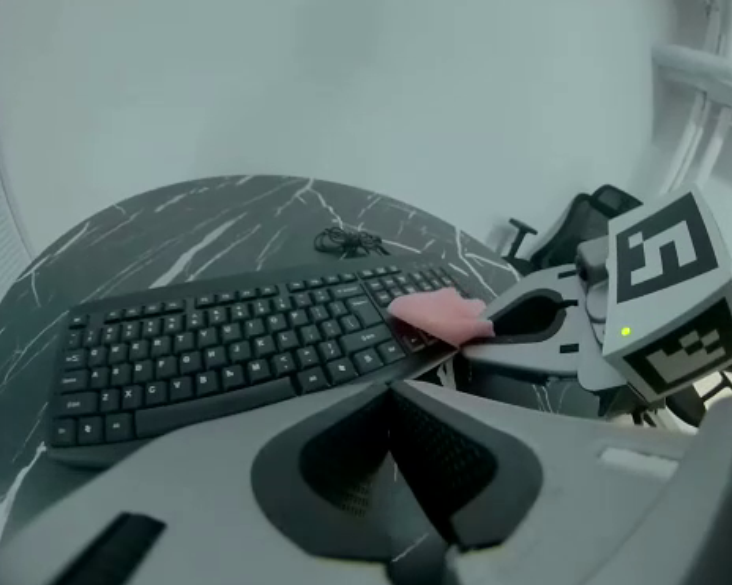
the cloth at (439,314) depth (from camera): 209 millimeters.
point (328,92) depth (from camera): 545 millimeters.
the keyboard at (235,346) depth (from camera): 177 millimeters.
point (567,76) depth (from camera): 558 millimeters.
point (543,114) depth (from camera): 678 millimeters.
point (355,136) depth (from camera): 651 millimeters.
